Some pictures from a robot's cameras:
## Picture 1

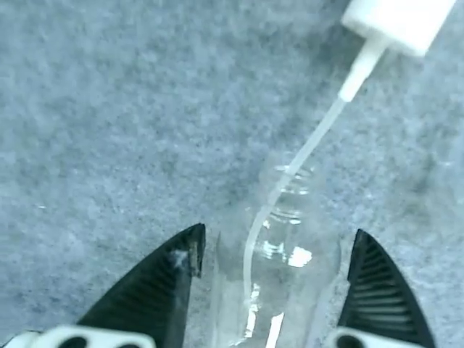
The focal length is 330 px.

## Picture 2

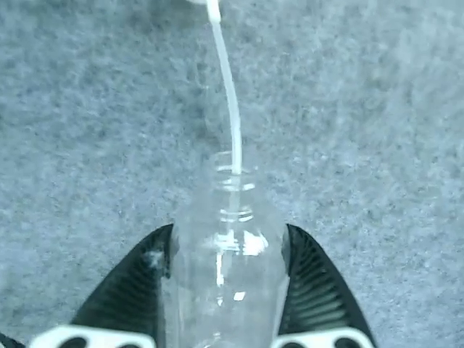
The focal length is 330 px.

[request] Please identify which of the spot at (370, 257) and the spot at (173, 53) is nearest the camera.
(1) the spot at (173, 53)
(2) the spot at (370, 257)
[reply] 1
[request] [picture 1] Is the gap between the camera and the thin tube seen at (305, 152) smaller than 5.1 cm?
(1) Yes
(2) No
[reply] 2
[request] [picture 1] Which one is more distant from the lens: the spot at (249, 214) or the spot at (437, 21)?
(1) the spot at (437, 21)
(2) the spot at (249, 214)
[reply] 2
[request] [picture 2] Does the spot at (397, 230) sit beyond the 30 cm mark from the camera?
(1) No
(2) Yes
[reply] 1
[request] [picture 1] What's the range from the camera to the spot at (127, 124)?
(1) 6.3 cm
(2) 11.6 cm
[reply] 2
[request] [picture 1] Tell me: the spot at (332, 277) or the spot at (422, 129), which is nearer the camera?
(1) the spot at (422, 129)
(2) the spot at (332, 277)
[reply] 1
